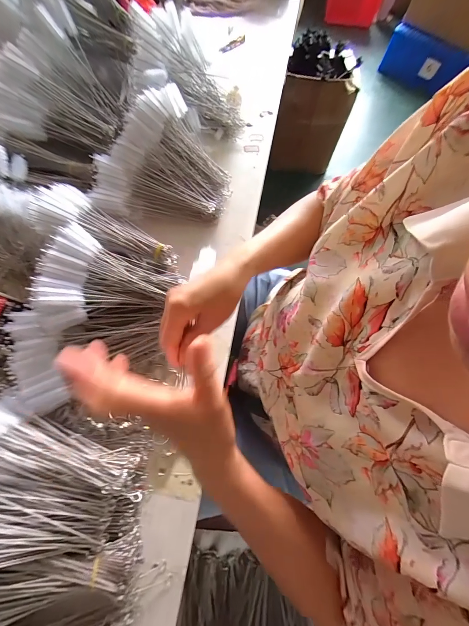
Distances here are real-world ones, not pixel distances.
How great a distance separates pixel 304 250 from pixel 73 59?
0.579 meters

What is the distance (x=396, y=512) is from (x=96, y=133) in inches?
27.91

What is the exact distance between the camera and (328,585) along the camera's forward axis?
25.1cm

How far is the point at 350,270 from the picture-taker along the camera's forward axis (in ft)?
0.804

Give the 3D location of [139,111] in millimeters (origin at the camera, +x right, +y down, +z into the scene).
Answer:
(-164, -346, 438)

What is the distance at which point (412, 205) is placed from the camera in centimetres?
20.5

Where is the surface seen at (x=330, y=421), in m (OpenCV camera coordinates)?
(0.085, 0.096, 0.240)

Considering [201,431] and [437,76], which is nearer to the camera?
[201,431]

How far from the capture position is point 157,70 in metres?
0.482

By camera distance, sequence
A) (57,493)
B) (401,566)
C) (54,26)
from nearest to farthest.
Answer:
(401,566), (57,493), (54,26)

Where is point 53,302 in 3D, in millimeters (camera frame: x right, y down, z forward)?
(-235, -14, 336)

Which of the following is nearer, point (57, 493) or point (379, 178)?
point (379, 178)

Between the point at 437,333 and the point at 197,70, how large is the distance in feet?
2.185

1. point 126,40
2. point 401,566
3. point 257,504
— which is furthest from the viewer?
point 126,40

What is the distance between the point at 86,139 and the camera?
1.670ft

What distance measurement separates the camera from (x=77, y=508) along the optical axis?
1.004 feet

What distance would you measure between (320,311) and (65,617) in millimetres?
424

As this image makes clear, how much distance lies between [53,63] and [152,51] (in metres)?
0.185

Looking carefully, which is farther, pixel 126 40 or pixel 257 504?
pixel 126 40

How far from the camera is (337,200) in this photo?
32.7 centimetres

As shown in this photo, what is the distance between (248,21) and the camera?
81.9cm

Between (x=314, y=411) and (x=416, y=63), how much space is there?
225.9 centimetres

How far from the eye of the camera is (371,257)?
0.228 meters
